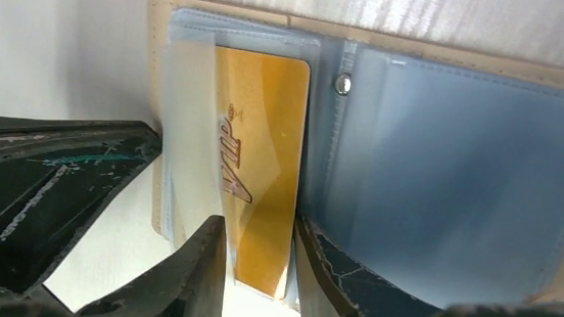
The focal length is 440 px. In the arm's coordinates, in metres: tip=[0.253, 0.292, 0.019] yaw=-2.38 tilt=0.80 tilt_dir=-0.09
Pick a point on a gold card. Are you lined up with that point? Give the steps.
Gold card: at (263, 151)
Spot straight below the gripper: (266, 219)
Offset right in the image ≈ -0.002 m
Offset up in the image ≈ 0.024 m
Image right, in the arm's axes = (cos(yaw), sin(yaw)) = (cos(-2.38), sin(-2.38)) = (-0.724, -0.690)
Image up, in the arm's axes = (-sin(yaw), cos(yaw)) = (0.690, -0.724)
Move = offset right × image right + offset up × image up = -0.002 × (-0.724, -0.690) + 0.024 × (0.690, -0.724) = (0.018, -0.016) m
New position = tip + move = (0.253, 0.292) + (0.018, -0.016) = (0.271, 0.276) m
Distance to move = √(0.018² + (-0.016)²) = 0.024 m
Lined up (within 0.02 m)? 0.024 ≥ 0.02, so no
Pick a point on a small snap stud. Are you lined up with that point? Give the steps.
Small snap stud: at (341, 82)
Spot straight below the gripper: (266, 219)
Offset right in the image ≈ 0.024 m
Offset up in the image ≈ 0.048 m
Image right, in the arm's axes = (cos(yaw), sin(yaw)) = (cos(-2.38), sin(-2.38)) = (-0.724, -0.690)
Image up, in the arm's axes = (-sin(yaw), cos(yaw)) = (0.690, -0.724)
Move = offset right × image right + offset up × image up = 0.024 × (-0.724, -0.690) + 0.048 × (0.690, -0.724) = (0.016, -0.051) m
New position = tip + move = (0.253, 0.292) + (0.016, -0.051) = (0.269, 0.241) m
Distance to move = √(0.016² + (-0.051)²) = 0.053 m
Lined up (within 0.02 m)? 0.053 ≥ 0.02, so no
